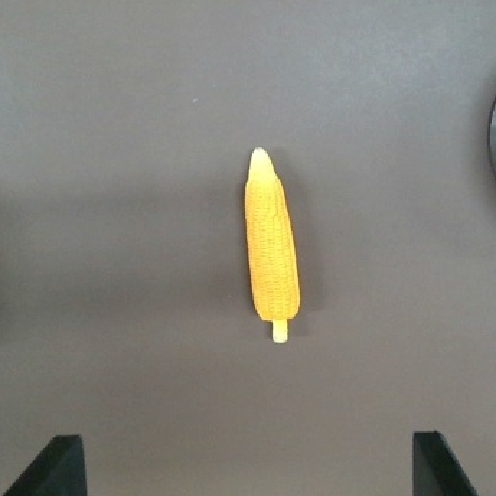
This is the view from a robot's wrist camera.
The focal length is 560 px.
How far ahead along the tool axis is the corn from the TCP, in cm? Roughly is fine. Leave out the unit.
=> 40
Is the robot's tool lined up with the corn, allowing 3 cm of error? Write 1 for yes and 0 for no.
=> 1
